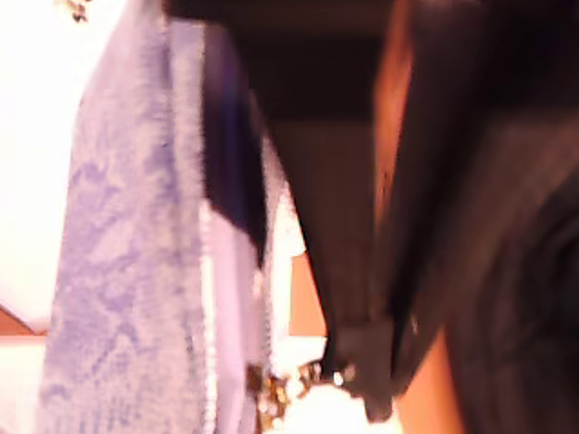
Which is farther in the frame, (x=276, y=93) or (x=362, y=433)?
(x=362, y=433)

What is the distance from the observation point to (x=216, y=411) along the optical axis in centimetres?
11.6

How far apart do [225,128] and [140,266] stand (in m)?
0.029

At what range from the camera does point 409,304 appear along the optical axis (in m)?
0.137

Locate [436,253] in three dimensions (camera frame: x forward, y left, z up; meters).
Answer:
(0.132, -0.023, -0.006)

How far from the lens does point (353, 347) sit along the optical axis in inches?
5.38

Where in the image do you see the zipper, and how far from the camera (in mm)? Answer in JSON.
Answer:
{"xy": [209, 256], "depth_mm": 127}

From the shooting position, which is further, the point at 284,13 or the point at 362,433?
the point at 362,433

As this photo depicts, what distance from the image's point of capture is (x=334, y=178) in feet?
0.385

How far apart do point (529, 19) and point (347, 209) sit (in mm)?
34

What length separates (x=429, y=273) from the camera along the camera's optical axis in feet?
0.438

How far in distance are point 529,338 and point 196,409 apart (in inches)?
15.75

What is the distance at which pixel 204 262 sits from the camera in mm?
127

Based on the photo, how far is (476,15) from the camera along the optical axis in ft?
0.383

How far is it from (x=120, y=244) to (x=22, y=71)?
21.5 cm

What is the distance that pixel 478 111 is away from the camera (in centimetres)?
12.3

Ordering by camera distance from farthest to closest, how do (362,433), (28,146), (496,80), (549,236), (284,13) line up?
(549,236) > (362,433) > (28,146) > (496,80) > (284,13)

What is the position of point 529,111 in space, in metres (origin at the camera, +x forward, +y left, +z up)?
(0.117, -0.032, 0.014)
